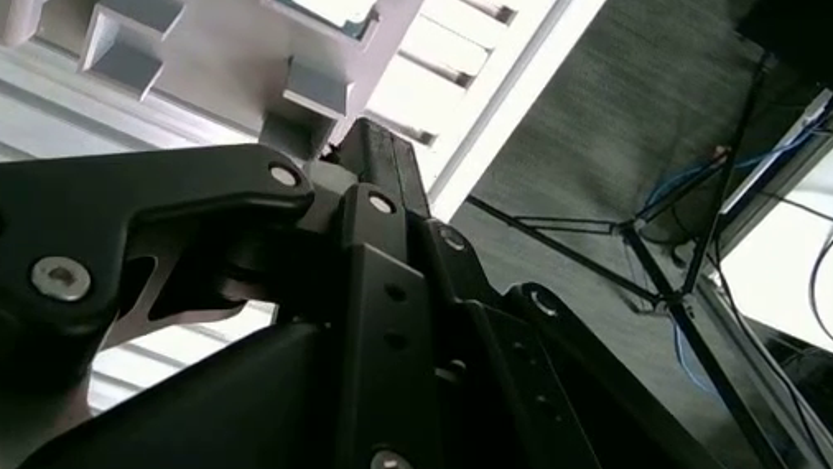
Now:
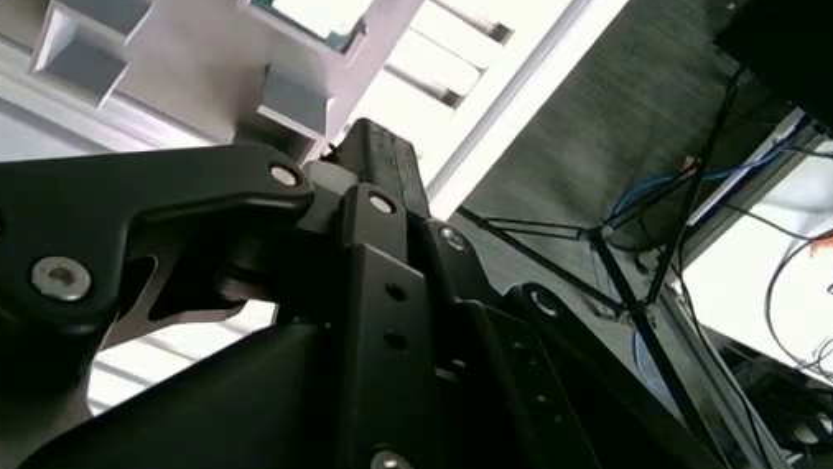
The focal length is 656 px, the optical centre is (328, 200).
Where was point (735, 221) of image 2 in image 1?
[771, 208]
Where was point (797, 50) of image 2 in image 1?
[822, 31]
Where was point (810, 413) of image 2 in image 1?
out of view
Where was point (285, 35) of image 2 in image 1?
[305, 26]
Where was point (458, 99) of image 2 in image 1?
[469, 80]
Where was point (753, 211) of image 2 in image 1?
[789, 197]
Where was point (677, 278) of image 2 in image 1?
[715, 270]
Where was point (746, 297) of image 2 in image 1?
[789, 285]
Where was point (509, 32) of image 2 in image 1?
[513, 13]
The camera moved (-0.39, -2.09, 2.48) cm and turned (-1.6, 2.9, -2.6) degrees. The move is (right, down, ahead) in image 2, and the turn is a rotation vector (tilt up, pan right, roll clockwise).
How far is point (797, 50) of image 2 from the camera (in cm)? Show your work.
Same point in image 1: (822, 31)
Lens distortion: too large to triangulate
Depth: about 99.8 cm
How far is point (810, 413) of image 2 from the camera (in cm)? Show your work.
Same point in image 1: out of view, so can't triangulate
Depth: about 160.8 cm
